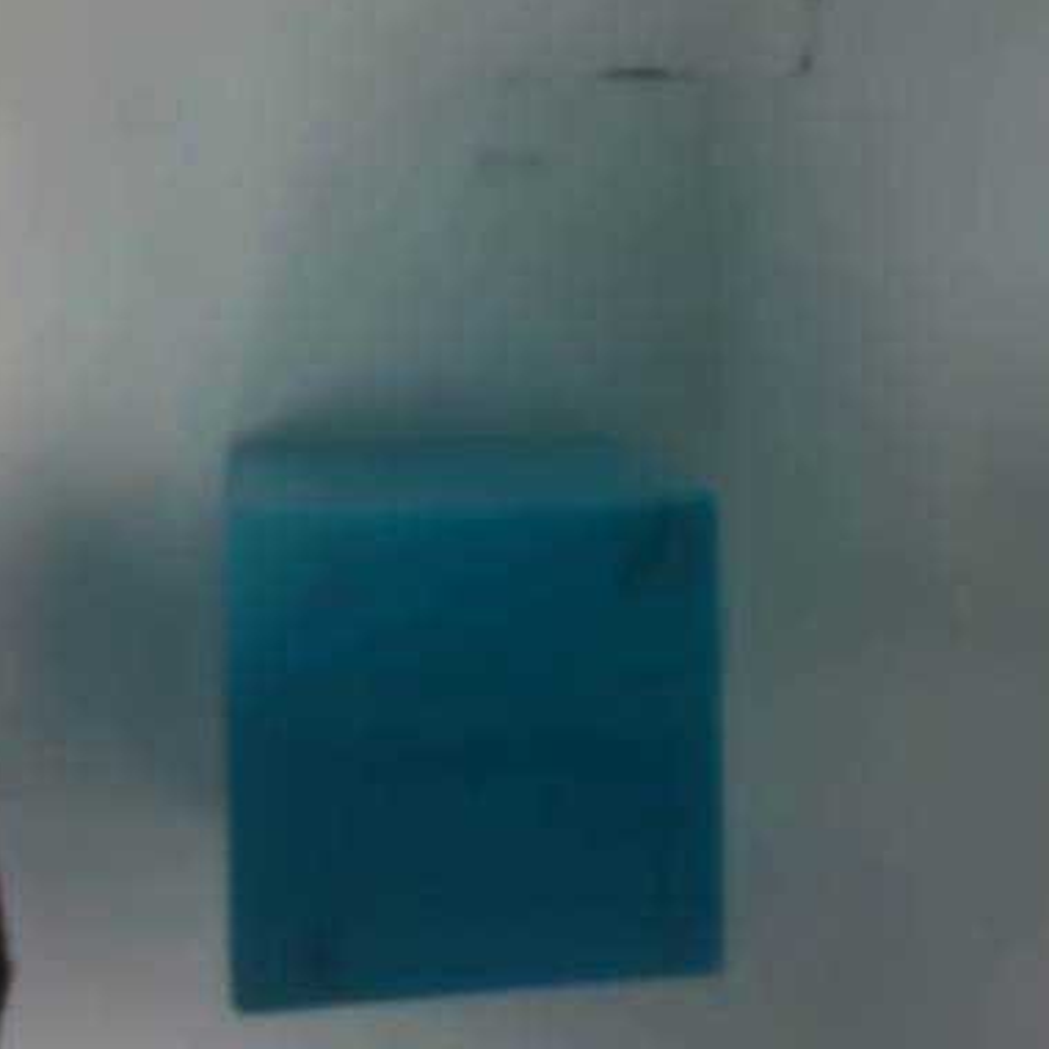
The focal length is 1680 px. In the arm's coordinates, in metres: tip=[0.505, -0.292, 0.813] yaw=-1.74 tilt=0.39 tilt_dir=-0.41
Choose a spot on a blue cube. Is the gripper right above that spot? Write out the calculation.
Blue cube: pixel (470, 719)
Spot straight below the gripper: (536, 786)
Offset right in the image ≈ -0.005 m
Offset up in the image ≈ 0.005 m
Image right, in the arm's axes = (cos(yaw), sin(yaw)) = (cos(-1.74), sin(-1.74)) = (-0.168, -0.986)
Image up, in the arm's axes = (-sin(yaw), cos(yaw)) = (0.986, -0.168)
Move = offset right * image right + offset up * image up = -0.005 * (-0.168, -0.986) + 0.005 * (0.986, -0.168) = (0.006, 0.004) m
Goal = tip + move = (0.505, -0.292) + (0.006, 0.004) = (0.511, -0.288) m
Distance to move = sqrt(0.006^2 + 0.004^2) = 0.007 m
Lined up (within 0.02 m)? 0.007 < 0.02, so yes
